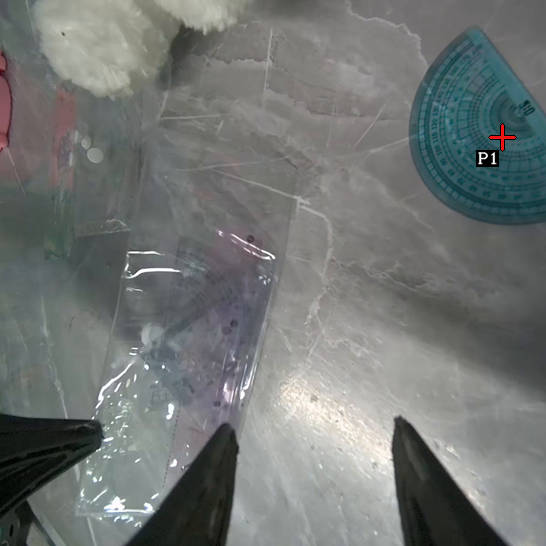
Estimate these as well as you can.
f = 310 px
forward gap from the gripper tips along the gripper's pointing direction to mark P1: 3.8 in
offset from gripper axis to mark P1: right: 3.7 in; up: 2.9 in
